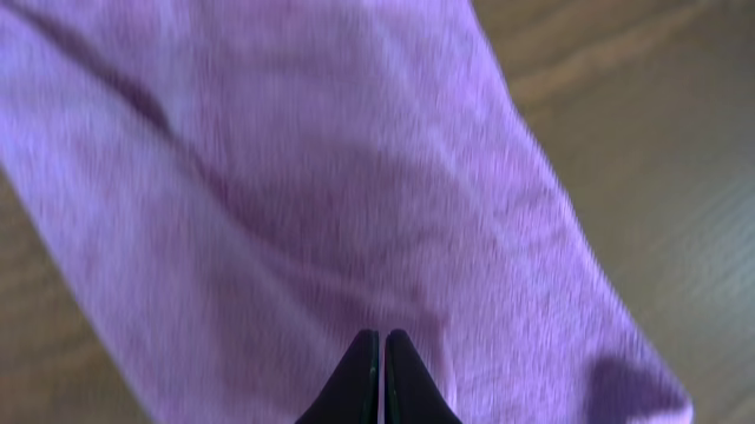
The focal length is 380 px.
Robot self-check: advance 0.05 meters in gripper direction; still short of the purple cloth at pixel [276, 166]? yes
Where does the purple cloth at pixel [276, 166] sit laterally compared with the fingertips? left by 45 millimeters
